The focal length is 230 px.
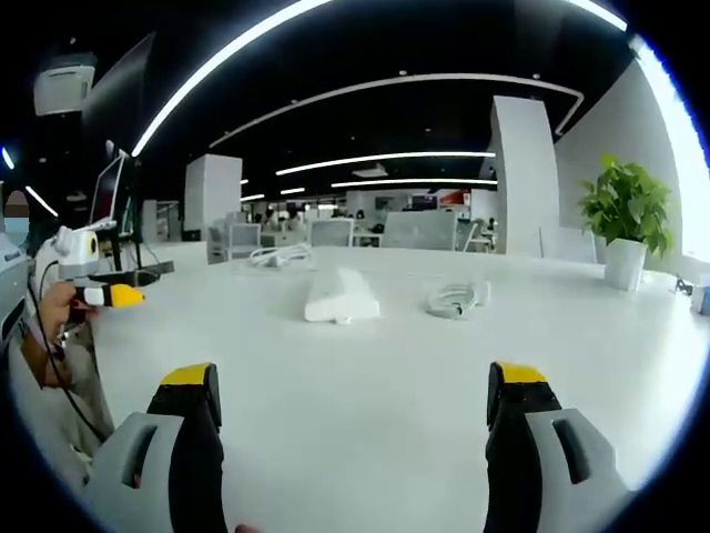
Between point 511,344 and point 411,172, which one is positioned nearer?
point 511,344

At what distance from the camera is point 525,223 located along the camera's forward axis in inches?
83.47

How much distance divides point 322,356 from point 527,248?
2.815 meters

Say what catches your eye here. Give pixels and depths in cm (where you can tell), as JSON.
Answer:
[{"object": "charger", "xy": [455, 298], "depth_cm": 32.3}, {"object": "monitor", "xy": [111, 194]}, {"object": "table", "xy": [355, 366], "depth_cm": 19.6}, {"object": "plant", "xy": [625, 222]}, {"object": "strip", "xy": [341, 294], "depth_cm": 30.7}]

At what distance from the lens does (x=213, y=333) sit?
24.2cm

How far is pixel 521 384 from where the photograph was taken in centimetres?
6.7

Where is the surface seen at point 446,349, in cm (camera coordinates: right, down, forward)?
(9.5, 8.6, 21.8)

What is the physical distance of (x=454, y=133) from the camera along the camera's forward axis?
3309 mm

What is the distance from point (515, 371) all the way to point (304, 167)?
206.80 inches

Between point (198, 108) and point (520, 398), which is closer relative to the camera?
point (520, 398)

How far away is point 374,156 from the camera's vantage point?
4.384m

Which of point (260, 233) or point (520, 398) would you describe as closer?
point (520, 398)

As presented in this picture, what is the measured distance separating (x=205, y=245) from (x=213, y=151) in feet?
11.225

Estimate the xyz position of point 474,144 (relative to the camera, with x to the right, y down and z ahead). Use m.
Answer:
(2.233, -2.238, 3.535)

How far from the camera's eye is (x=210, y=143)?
370.5 centimetres

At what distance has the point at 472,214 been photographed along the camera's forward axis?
4090mm

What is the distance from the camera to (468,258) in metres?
0.840

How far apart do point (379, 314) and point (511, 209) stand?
2.652 meters
